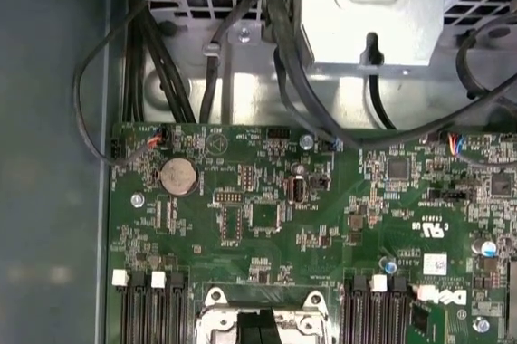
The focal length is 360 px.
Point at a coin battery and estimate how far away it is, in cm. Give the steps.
Location: (177, 177)
Opposite edges: (165, 162), (191, 189)
Span in pixels = √((191 - 165)² + (189 - 162)²) = 37 px
Actual span ≈ 2.1 cm
Depth = focal length · actual span / span in pixels = 360 · 2.1 / 37 = 20.4 cm
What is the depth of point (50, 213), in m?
0.15
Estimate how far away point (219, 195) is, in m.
0.20
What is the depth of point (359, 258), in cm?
20.1
